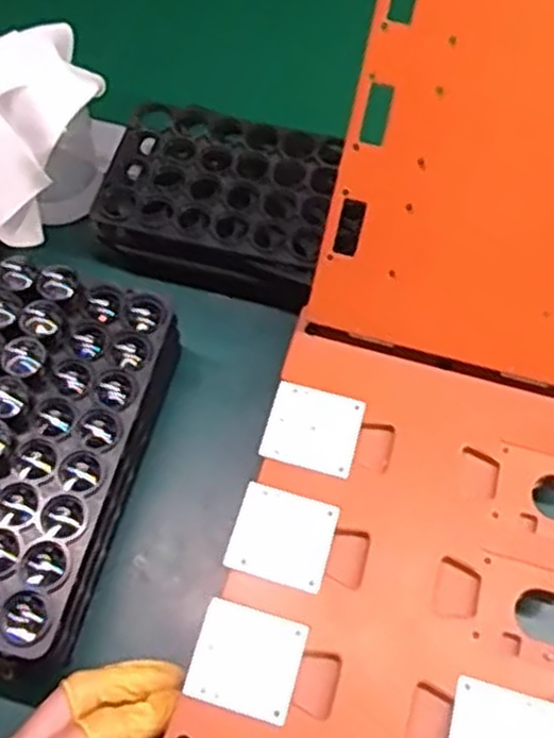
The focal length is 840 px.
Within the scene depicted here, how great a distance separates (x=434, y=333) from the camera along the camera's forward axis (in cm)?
45.7

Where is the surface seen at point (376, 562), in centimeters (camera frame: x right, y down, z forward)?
(4.9, 9.4, 42.2)

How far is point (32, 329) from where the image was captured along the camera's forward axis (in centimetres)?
43.9

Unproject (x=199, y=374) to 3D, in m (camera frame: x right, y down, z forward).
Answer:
(-0.047, 0.003, 0.509)

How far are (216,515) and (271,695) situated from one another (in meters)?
0.098

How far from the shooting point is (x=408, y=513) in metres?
0.433

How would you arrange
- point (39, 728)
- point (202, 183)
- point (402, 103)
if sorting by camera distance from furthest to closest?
1. point (202, 183)
2. point (402, 103)
3. point (39, 728)

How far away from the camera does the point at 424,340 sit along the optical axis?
0.460 metres

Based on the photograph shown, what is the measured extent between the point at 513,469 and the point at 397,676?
0.121 m

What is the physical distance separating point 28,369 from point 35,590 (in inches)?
4.32

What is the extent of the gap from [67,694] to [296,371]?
0.196 meters

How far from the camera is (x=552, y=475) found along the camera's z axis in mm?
445

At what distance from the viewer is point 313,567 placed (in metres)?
0.419

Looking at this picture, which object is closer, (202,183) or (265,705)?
(265,705)

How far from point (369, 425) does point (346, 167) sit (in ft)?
0.449

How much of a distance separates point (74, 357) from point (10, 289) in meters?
0.050

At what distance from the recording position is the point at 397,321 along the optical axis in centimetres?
45.9

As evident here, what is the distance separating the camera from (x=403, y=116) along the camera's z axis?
0.422 metres

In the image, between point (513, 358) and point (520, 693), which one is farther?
point (513, 358)

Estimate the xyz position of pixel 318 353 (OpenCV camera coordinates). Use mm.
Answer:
(23, -9, 472)

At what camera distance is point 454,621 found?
41.1 centimetres

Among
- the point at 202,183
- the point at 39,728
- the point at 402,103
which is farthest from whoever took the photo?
the point at 202,183

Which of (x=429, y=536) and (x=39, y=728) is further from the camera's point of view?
(x=429, y=536)
